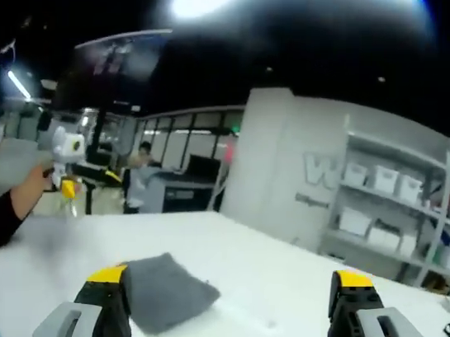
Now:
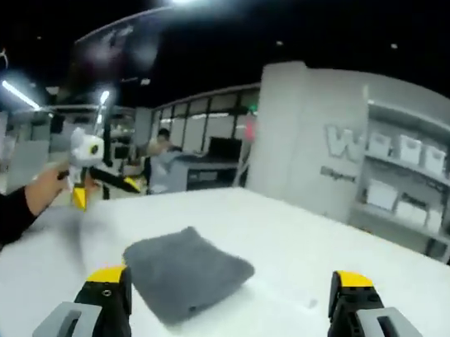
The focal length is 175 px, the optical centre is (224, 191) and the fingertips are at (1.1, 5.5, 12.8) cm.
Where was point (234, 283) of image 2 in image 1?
[203, 304]
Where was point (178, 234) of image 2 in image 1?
[156, 259]
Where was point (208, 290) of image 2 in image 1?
[182, 309]
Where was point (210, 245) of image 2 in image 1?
[183, 271]
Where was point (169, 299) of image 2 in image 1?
[149, 314]
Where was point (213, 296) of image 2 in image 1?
[186, 314]
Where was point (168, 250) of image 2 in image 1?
[147, 273]
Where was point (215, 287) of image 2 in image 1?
[187, 307]
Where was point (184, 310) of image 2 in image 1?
[162, 324]
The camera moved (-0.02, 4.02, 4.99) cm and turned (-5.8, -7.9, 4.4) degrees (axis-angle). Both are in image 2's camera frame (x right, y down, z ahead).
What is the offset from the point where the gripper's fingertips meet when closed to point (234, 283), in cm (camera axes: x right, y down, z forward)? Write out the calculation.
In image 1: (203, 304)
Lens distortion: too large to triangulate
Depth by eye ≈ 25.7 cm
Right of the camera ≈ 1.5 cm
Down from the camera ≈ 15.0 cm
Offset = (right, down, depth) - fingertips = (1.5, 15.0, 25.7) - (1.1, 5.5, 12.8) = (0.4, 9.5, 12.9) cm
Between the fingers? no
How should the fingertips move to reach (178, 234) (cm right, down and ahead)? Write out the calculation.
In image 1: (156, 259)
Lens distortion: too large to triangulate
Depth by eye ≈ 36.2 cm
Right of the camera ≈ -9.9 cm
Down from the camera ≈ 9.2 cm
Offset = (right, down, depth) - fingertips = (-9.9, 9.2, 36.2) - (1.1, 5.5, 12.8) = (-11.0, 3.7, 23.4) cm
Between the fingers? no
